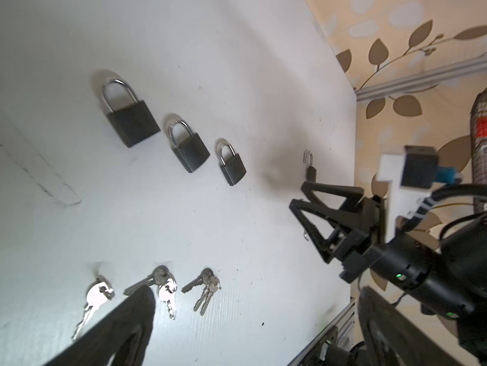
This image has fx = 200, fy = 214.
Q: If this photo were printed on clear film and viewed from the back, would the padlock at (132, 121) be on the left or right of the lock at (232, 166)?
A: Right.
Q: By the rule that equal-sized things look smaller with distance, which of two equal-sized objects at these positions would seem smallest, the key at (100, 294) or the lock at (232, 166)?
A: The lock.
Q: Suppose the lock at (232, 166) is centered in the frame; which way should the camera turn to center the padlock at (132, 121) instead, left or right?
A: Left.
Q: If this were one lens of a stereo pair, which would show the smaller disparity between left and right images: the lock at (232, 166) or the padlock at (132, 121)?
A: The lock.
